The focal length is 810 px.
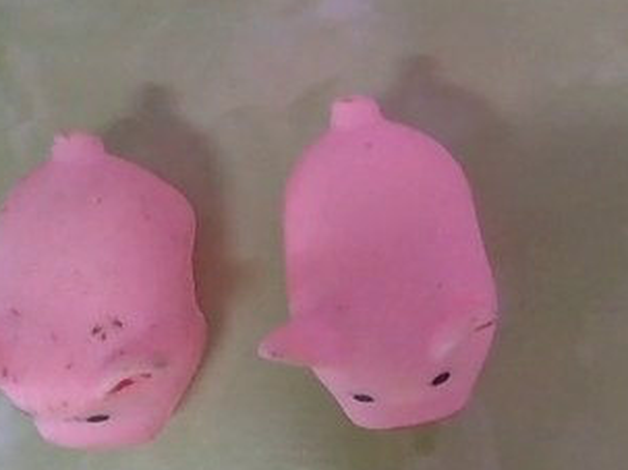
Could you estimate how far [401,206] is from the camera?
11.3cm

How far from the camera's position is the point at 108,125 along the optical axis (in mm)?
153

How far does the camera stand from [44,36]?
0.514 ft

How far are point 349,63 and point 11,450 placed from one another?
0.301ft

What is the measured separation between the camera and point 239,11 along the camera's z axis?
0.481 feet

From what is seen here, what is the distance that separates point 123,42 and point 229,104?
23 mm

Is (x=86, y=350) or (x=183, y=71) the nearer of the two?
(x=86, y=350)

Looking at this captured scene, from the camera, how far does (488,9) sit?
0.134 m

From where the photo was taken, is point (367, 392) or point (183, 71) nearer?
point (367, 392)

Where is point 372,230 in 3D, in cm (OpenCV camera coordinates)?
(0.8, -0.1, 11.4)

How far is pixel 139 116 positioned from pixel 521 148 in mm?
68

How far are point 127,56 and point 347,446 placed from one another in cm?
7.9

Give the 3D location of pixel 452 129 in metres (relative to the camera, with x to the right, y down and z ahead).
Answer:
(0.024, -0.018, 0.136)

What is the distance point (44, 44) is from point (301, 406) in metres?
0.081

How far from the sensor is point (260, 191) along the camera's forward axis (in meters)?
0.145

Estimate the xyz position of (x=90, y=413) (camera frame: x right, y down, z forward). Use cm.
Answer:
(-3.2, 2.6, 12.7)

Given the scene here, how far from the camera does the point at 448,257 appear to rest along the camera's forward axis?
0.371ft

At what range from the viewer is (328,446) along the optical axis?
140mm

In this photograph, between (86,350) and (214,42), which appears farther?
(214,42)

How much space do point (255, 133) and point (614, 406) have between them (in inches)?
3.03

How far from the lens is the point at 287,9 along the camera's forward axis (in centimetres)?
14.4
